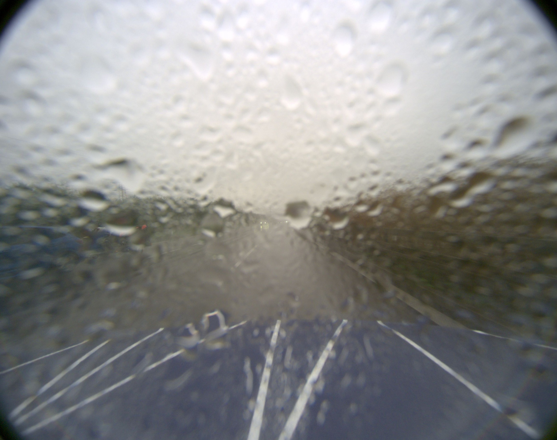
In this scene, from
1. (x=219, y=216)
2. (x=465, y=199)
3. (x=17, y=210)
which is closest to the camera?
(x=465, y=199)

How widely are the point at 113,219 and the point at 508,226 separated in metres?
29.8

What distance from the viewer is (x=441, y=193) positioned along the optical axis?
13.8 feet

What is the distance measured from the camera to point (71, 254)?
20.8ft

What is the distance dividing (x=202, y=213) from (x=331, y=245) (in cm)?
4121

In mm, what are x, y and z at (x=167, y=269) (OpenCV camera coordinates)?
(-4015, 1699, 7007)

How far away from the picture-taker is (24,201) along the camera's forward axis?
14.5 meters

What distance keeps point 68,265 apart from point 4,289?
1.46 m

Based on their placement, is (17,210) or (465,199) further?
(17,210)

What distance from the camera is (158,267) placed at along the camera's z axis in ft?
23.9

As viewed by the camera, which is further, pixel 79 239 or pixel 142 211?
pixel 142 211

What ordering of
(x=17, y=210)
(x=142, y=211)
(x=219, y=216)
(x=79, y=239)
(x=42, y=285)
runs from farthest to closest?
(x=219, y=216) > (x=142, y=211) > (x=17, y=210) > (x=79, y=239) > (x=42, y=285)

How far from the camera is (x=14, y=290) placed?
4.98m

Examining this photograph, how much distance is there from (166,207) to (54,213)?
17.4 m

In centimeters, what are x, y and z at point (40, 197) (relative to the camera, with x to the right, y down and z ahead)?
(-1906, -200, 1556)

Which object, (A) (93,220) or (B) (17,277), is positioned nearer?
(B) (17,277)

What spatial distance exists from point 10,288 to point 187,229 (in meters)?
30.7

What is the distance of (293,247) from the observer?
9.87m

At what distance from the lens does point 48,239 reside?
6292 millimetres

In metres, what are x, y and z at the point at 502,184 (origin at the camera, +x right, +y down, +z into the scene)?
(4.09, -0.70, 3.59)

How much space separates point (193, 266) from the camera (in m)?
7.37

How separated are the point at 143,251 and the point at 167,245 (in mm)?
3082

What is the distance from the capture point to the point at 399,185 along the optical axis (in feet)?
19.6
